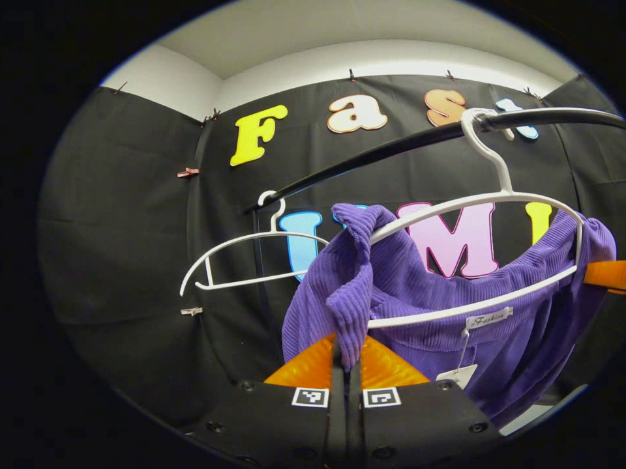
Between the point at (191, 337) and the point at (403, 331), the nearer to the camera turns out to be the point at (403, 331).
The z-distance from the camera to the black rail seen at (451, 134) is 12.6 cm.
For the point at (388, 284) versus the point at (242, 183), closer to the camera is the point at (388, 284).
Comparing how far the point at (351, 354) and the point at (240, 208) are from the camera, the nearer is the point at (351, 354).
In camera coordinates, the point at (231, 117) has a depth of 88.6 cm.
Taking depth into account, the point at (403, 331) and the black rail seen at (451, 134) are 19.6 cm apart.
